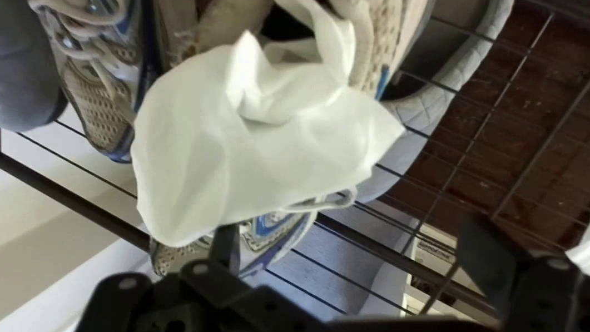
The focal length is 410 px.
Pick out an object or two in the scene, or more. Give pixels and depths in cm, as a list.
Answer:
- crumpled white tissue (248, 152): 15.0 cm

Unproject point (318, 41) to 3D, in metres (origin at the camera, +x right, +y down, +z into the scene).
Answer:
(0.009, -0.049, 0.164)

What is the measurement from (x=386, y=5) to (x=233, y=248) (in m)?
0.107

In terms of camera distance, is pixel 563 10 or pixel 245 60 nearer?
pixel 245 60

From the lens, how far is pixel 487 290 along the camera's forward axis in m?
0.141

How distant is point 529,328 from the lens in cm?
8.5

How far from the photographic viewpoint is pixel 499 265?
0.440 ft

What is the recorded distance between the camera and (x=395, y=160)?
37.2 cm

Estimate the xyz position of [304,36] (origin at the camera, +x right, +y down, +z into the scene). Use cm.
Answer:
(0.4, -5.7, 18.3)

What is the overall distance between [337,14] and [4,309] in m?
1.084

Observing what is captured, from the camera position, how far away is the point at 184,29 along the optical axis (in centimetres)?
25.4

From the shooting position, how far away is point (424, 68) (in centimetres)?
36.1

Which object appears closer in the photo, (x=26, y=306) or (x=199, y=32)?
(x=199, y=32)

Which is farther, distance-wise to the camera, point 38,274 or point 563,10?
point 38,274

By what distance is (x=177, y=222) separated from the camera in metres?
0.145

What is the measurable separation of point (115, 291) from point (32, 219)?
1.248 metres

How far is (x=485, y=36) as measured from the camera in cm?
32.1
